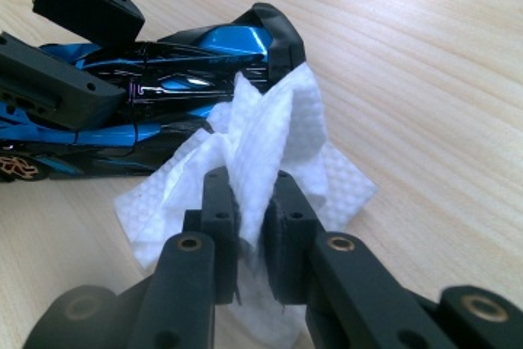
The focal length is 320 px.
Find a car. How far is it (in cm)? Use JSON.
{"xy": [173, 71], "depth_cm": 12.2}
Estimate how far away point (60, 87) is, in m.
0.098
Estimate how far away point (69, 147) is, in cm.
12.3
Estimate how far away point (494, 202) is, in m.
0.110
